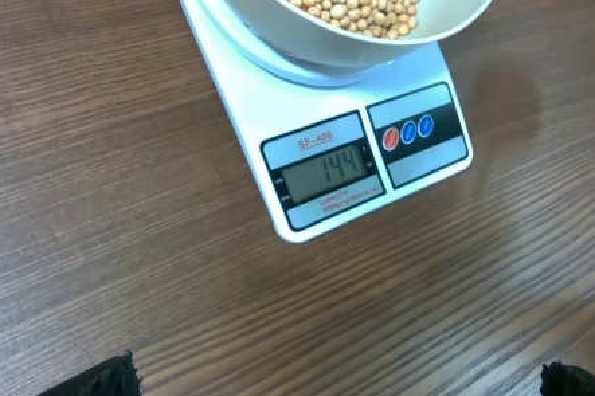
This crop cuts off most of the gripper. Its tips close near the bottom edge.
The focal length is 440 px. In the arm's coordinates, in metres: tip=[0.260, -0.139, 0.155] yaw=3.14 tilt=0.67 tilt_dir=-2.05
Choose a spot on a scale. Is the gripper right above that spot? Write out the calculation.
Scale: at (352, 134)
Spot straight below the gripper: (247, 321)
Offset right in the picture ≈ 0.056 m
Offset up in the picture ≈ 0.113 m
Picture right, in the arm's axes = (cos(yaw), sin(yaw)) = (cos(3.14), sin(3.14)) = (-1.000, 0.002)
Picture up, in the arm's axes = (-sin(yaw), cos(yaw)) = (-0.002, -1.000)
Move = offset right * picture right + offset up * picture up = 0.056 * (-1.000, 0.002) + 0.113 * (-0.002, -1.000) = (-0.056, -0.113) m
Goal = tip + move = (0.260, -0.139) + (-0.056, -0.113) = (0.204, -0.252) m
Distance to move = sqrt((-0.056)^2 + (-0.113)^2) = 0.126 m
Lined up (within 0.02 m)? 0.126 >= 0.02, so no
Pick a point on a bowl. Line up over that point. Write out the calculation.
Bowl: at (301, 35)
Spot straight below the gripper: (247, 321)
Offset right in the picture ≈ 0.007 m
Offset up in the picture ≈ 0.130 m
Picture right, in the arm's axes = (cos(yaw), sin(yaw)) = (cos(3.14), sin(3.14)) = (-1.000, 0.002)
Picture up, in the arm's axes = (-sin(yaw), cos(yaw)) = (-0.002, -1.000)
Move = offset right * picture right + offset up * picture up = 0.007 * (-1.000, 0.002) + 0.130 * (-0.002, -1.000) = (-0.007, -0.130) m
Goal = tip + move = (0.260, -0.139) + (-0.007, -0.130) = (0.253, -0.269) m
Distance to move = sqrt((-0.007)^2 + (-0.130)^2) = 0.130 m
Lined up before the move (within 0.02 m)? 0.130 >= 0.02, so no
